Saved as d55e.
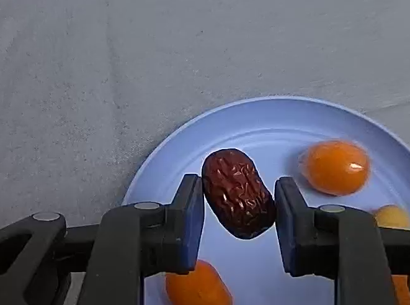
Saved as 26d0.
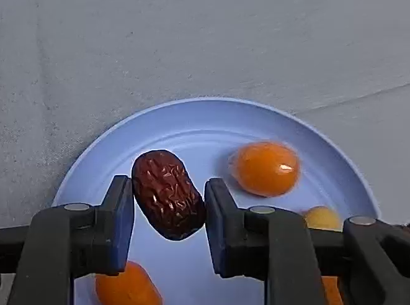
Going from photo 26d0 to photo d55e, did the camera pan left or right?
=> left
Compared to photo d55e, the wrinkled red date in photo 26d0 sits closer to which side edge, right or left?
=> left
